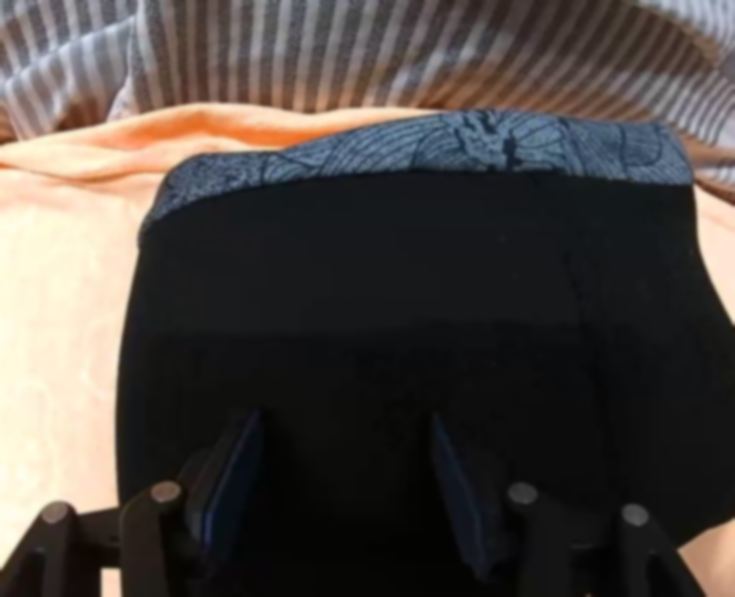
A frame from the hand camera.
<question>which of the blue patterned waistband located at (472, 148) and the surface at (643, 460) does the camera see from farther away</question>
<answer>blue patterned waistband located at (472, 148)</answer>
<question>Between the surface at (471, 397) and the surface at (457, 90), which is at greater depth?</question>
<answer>surface at (457, 90)</answer>
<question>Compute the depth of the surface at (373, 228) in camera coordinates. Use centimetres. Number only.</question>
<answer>13.9</answer>
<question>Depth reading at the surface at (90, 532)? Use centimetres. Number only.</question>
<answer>5.7</answer>
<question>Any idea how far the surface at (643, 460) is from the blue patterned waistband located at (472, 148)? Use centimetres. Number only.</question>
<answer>13.9</answer>
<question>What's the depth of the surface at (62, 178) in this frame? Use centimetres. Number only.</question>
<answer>19.7</answer>
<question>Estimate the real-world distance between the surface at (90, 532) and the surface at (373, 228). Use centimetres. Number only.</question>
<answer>12.6</answer>
